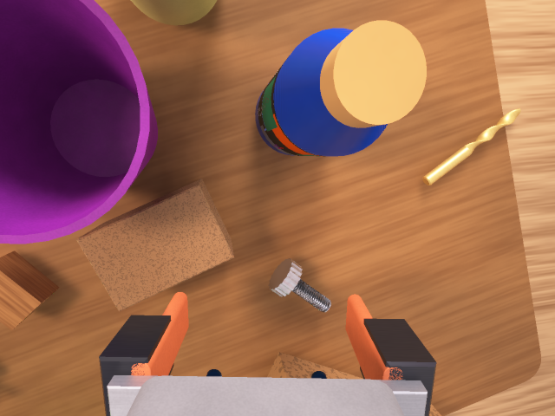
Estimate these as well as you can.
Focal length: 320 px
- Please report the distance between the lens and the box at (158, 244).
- ~16 centimeters
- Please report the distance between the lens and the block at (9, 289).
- ~17 centimeters
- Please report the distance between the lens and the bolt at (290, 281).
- ~20 centimeters
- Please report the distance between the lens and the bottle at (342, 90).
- ~10 centimeters
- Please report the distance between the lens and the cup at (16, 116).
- ~15 centimeters
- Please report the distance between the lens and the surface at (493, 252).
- ~25 centimeters
